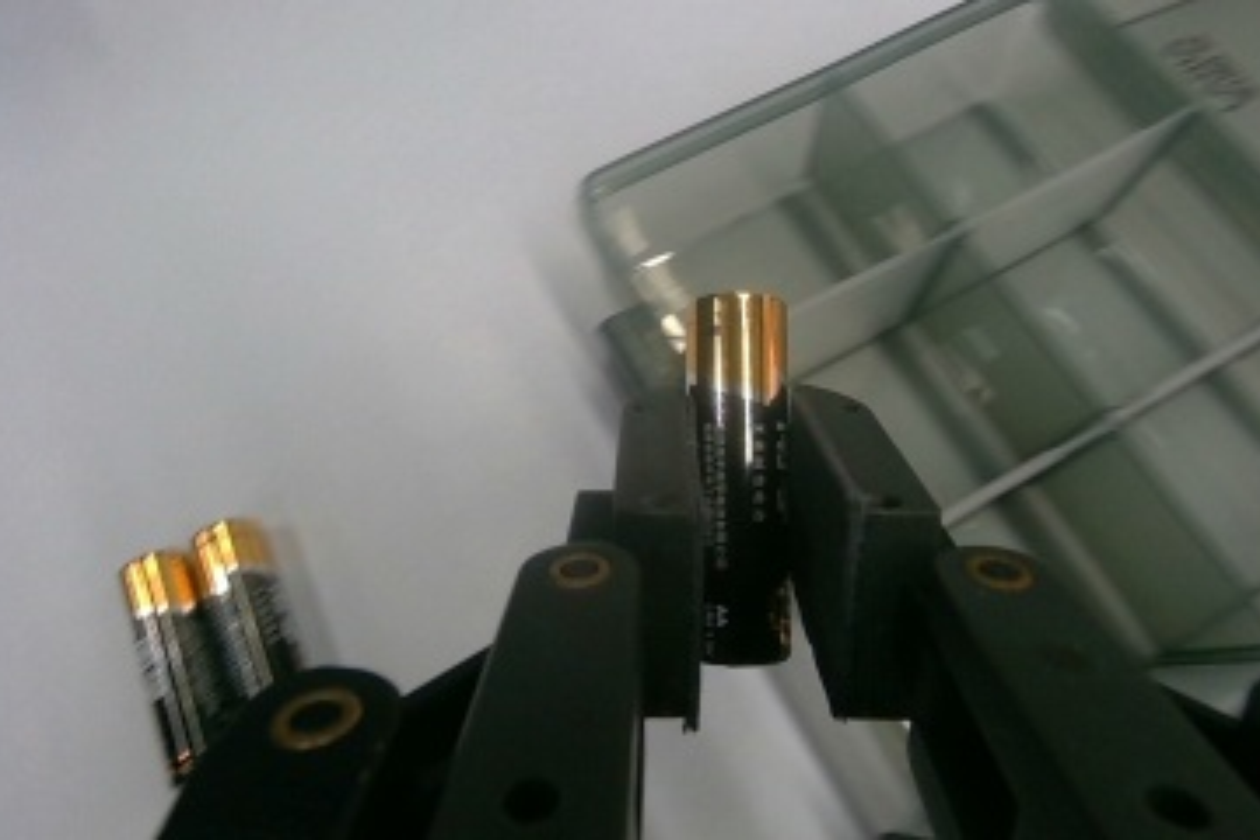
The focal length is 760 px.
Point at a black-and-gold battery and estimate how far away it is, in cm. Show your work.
Location: (180, 673)
Opposite edges: (146, 672), (210, 654)
Apparent span = sqrt((210 - 146)^2 + (672 - 654)^2) = 66 px
Actual span ≈ 1.4 cm
Distance = focal length * actual span / apparent span = 760 * 1.4 / 66 = 16.1 cm
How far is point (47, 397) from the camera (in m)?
0.191
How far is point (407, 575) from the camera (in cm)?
17.5
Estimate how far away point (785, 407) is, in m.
0.097
